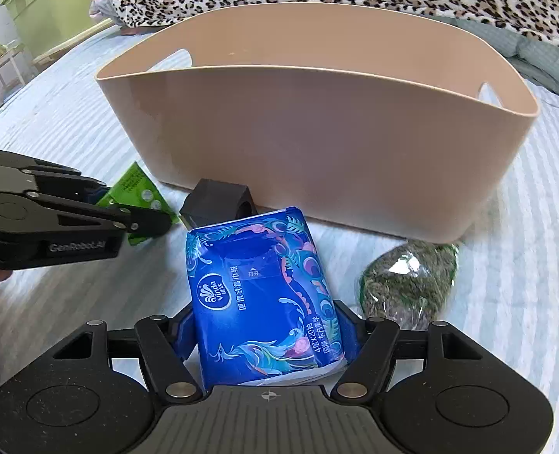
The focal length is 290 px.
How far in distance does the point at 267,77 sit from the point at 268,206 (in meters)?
0.101

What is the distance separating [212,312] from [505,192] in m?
0.252

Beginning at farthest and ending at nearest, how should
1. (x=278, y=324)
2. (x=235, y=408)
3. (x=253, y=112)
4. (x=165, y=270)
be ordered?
(x=165, y=270) → (x=253, y=112) → (x=278, y=324) → (x=235, y=408)

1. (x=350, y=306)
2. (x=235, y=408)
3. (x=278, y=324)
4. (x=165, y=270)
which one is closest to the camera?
(x=235, y=408)

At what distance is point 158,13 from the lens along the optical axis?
1.888ft

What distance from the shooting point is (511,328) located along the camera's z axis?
0.133 metres

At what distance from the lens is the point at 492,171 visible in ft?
0.378

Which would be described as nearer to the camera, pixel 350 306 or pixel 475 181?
pixel 475 181

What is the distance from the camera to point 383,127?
0.117 m

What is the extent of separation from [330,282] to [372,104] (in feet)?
0.342

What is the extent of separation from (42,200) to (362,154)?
6.55 inches

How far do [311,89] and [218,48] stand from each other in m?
0.239

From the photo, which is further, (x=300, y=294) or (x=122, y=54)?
(x=122, y=54)

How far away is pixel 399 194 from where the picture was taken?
0.149 m

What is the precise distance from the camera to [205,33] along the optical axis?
0.260m

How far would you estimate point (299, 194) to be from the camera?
0.178 meters

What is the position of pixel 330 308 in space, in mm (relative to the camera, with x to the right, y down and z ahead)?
(21, 33, 113)

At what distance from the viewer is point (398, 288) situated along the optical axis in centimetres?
13.7

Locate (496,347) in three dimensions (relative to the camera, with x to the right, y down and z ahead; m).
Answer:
(0.134, 0.071, 0.129)

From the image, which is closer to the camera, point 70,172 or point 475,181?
point 475,181

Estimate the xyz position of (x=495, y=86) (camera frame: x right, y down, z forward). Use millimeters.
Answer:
(160, -105, 151)

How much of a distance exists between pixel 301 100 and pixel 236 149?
0.055 meters

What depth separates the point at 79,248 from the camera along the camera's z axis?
0.121 metres
